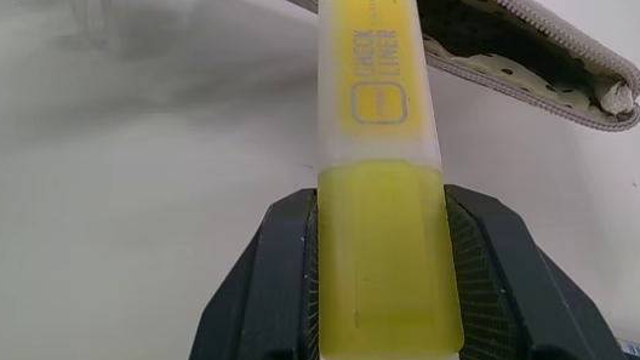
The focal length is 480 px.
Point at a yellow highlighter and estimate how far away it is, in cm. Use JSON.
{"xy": [388, 291], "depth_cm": 8.0}
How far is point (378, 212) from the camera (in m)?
0.087
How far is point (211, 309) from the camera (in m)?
0.064
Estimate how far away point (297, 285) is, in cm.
6.5
